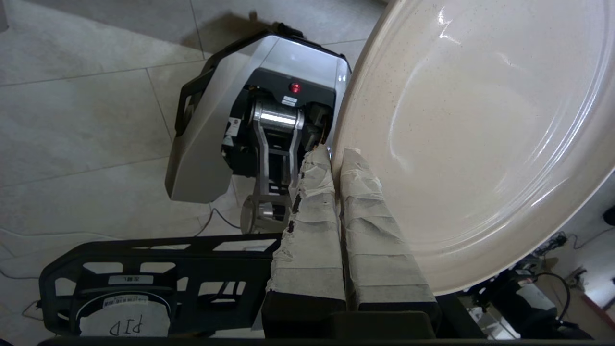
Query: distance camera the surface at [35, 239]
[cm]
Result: 123.3cm
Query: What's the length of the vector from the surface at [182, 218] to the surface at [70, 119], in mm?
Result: 567mm
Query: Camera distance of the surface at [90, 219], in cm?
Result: 124.9cm
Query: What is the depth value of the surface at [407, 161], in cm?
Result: 15.2cm
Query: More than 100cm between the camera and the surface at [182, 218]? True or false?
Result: true
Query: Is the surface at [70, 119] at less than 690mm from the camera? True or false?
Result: false
